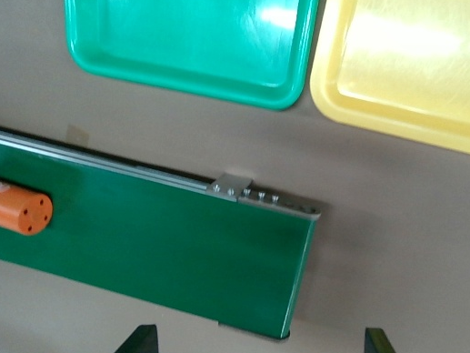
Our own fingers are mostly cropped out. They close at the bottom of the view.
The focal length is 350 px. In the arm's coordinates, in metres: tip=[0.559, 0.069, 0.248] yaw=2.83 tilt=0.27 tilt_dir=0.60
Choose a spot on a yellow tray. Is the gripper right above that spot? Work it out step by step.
Yellow tray: at (460, 69)
Going straight down, the gripper lands at: (313, 188)
Error right in the picture: about 0.140 m
Error up in the picture: about 0.124 m
Picture right, in the arm's axes = (cos(yaw), sin(yaw)) = (cos(2.83), sin(2.83)) = (-0.952, 0.307)
Picture up, in the arm's axes = (-sin(yaw), cos(yaw)) = (-0.307, -0.952)
Move = error right * picture right + error up * picture up = 0.140 * (-0.952, 0.307) + 0.124 * (-0.307, -0.952) = (-0.171, -0.075) m
New position = tip + move = (0.559, 0.069) + (-0.171, -0.075) = (0.388, -0.006) m
Distance to move = sqrt((-0.171)^2 + (-0.075)^2) = 0.187 m
Lined up (within 0.02 m)? 0.187 >= 0.02, so no
